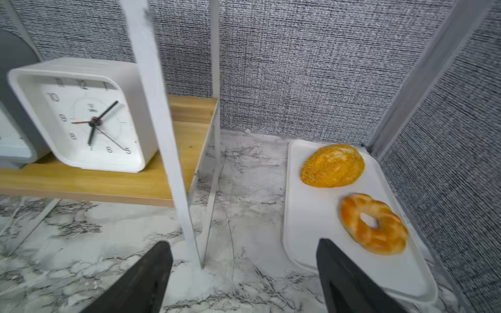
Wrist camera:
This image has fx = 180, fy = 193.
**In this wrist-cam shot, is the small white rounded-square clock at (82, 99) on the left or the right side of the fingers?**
left

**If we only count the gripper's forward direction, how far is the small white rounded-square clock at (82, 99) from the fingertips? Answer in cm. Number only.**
8.1

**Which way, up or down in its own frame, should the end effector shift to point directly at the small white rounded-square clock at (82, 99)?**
up

